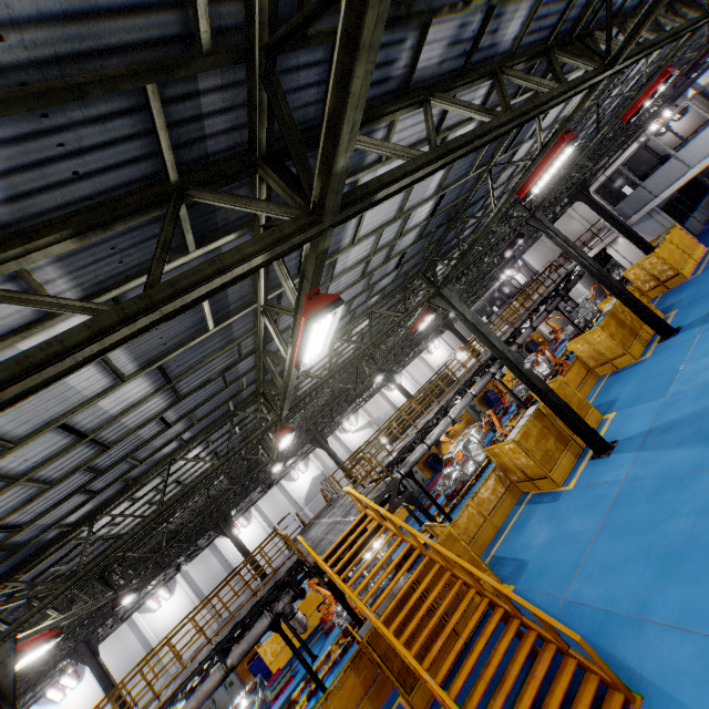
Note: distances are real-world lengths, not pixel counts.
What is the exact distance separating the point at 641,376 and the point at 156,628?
4007 cm

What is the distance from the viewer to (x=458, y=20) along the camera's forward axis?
14.7ft

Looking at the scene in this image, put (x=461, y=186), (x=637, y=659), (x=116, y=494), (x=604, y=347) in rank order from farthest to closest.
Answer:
(x=604, y=347), (x=461, y=186), (x=116, y=494), (x=637, y=659)

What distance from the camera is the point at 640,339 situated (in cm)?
1680

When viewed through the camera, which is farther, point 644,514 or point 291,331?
point 644,514

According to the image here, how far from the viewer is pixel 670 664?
5902 millimetres

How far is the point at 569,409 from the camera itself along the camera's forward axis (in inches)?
492

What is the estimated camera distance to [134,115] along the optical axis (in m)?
2.69

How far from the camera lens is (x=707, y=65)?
82.4ft

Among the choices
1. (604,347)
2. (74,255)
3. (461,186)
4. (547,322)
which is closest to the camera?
(74,255)

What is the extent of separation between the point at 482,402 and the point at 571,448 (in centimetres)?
1780

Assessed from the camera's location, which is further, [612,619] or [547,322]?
[547,322]

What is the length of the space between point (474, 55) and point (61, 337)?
6.49 metres

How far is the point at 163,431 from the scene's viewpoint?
7602mm

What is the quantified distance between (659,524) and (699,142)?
22474mm

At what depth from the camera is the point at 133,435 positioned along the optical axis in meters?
6.87

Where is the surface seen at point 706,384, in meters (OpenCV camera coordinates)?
(10.95, 0.95, 11.04)

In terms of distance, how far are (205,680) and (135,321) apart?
1514 centimetres

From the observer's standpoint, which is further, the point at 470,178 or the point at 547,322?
the point at 547,322

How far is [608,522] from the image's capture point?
950 centimetres

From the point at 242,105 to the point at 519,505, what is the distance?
598 inches

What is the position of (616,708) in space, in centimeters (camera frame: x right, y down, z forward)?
(428, 578, 579)

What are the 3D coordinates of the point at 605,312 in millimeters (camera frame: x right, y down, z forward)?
(12608, -2087, 17812)
